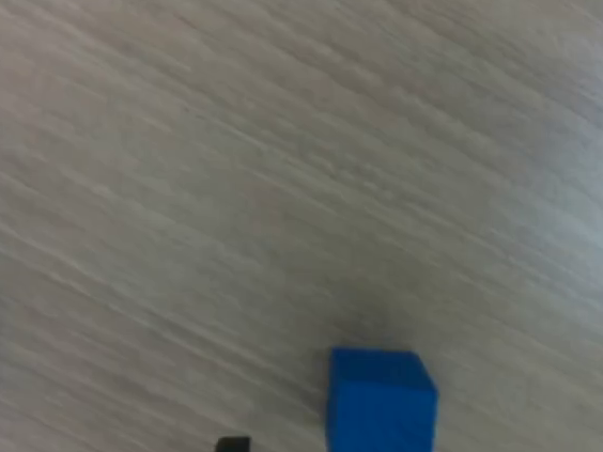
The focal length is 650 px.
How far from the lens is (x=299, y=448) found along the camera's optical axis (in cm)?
19.3

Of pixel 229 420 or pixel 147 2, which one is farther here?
pixel 229 420

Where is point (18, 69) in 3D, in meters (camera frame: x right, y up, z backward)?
(-0.072, 0.040, -0.169)

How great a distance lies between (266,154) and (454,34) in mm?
59

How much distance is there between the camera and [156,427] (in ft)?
0.619

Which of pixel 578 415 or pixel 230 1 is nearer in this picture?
pixel 230 1

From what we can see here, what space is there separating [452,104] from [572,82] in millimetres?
33

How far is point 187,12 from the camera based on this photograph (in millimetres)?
169

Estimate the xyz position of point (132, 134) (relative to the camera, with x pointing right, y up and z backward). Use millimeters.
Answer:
(-45, 24, -173)

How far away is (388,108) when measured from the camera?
0.177 m

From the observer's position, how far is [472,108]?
0.586ft

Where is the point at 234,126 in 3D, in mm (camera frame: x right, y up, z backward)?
(-18, 27, -175)

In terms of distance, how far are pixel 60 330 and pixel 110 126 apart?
58 millimetres

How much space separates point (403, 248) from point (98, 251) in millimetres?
84

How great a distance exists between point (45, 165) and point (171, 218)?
0.115ft

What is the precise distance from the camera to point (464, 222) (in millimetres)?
184

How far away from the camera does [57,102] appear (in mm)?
171

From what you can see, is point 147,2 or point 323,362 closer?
point 147,2

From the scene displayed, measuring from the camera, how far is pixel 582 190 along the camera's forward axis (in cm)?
18.5

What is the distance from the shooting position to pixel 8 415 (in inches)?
7.29
